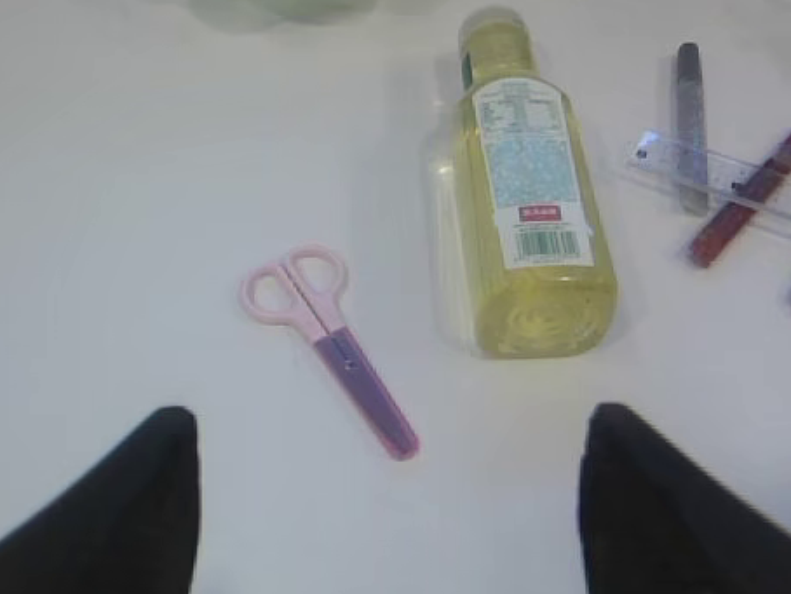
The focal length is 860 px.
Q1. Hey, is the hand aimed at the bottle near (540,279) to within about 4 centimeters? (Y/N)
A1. N

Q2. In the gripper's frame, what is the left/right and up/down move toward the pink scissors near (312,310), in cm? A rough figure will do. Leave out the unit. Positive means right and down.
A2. (-3, 11)

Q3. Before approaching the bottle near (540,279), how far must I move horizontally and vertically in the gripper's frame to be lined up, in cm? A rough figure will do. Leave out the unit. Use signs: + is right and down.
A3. (7, 7)

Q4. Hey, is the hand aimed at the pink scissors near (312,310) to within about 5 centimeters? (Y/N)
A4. N

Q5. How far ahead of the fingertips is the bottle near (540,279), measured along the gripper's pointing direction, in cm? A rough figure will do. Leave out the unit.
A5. 23

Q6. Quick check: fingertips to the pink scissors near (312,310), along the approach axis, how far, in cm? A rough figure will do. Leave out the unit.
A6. 28

